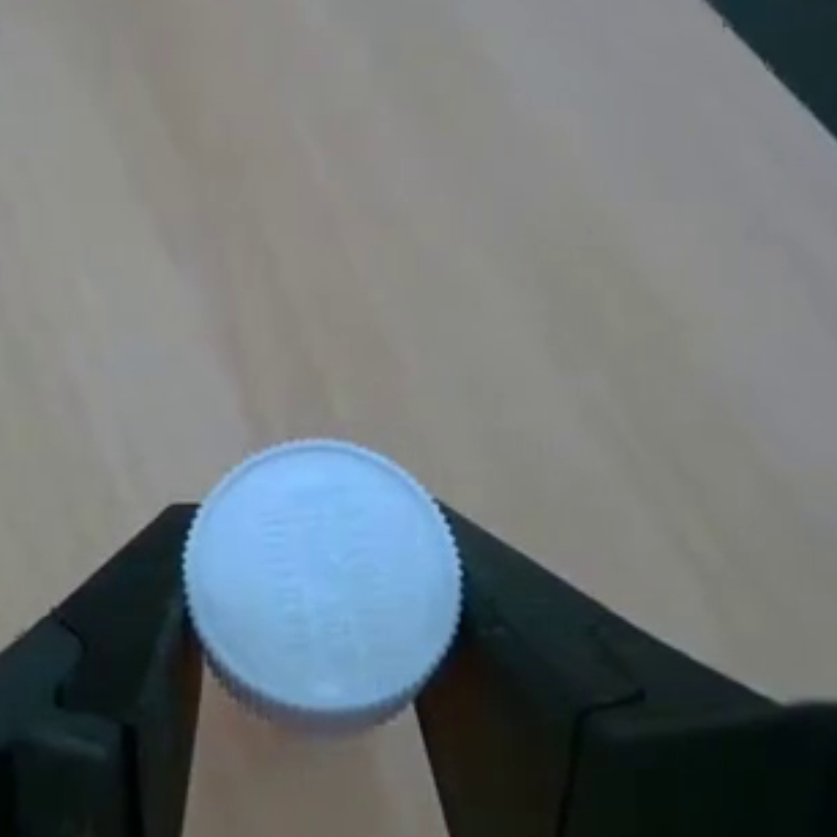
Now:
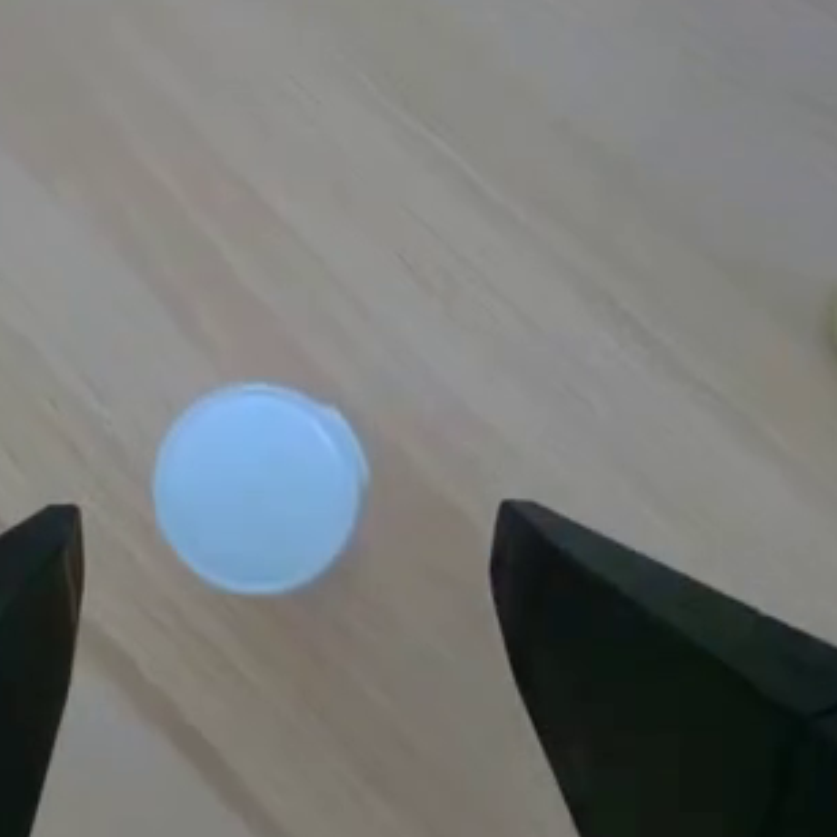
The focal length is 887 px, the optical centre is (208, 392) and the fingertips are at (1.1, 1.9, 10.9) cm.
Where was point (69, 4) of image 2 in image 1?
[259, 88]
